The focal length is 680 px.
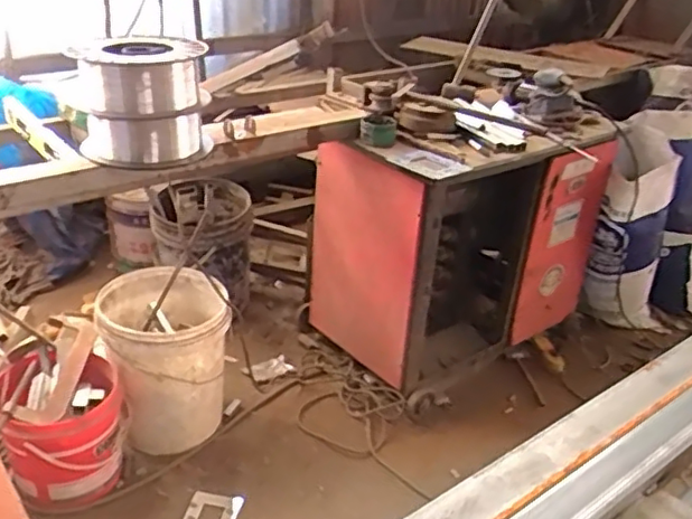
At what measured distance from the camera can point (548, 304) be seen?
79.67 inches

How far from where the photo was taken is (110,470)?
145.8 cm

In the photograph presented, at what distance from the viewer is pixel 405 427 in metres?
1.670

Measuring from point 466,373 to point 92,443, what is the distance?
962 mm

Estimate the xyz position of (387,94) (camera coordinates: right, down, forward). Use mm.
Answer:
(102, -400, 1644)

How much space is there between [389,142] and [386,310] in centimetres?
45.0

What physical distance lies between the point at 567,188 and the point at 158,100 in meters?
1.114

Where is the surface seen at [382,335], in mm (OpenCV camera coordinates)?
(96, 200, 1793)

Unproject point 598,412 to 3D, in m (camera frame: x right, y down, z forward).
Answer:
(0.225, 0.136, 0.606)

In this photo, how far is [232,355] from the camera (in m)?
1.830

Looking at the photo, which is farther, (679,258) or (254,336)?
(679,258)

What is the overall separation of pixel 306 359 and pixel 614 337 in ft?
3.168

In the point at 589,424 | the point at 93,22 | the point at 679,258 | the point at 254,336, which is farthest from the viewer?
the point at 93,22

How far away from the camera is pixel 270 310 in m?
2.091

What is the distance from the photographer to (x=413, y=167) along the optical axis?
1543 millimetres

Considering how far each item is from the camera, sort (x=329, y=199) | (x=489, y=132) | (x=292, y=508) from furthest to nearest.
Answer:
(x=329, y=199) > (x=489, y=132) > (x=292, y=508)

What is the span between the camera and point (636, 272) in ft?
6.448

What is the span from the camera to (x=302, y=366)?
1.908 meters

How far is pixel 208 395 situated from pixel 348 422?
379mm

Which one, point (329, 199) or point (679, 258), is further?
point (679, 258)

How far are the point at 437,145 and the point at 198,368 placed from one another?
740 mm

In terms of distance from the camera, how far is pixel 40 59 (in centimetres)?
243.0

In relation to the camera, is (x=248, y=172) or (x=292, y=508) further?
(x=248, y=172)
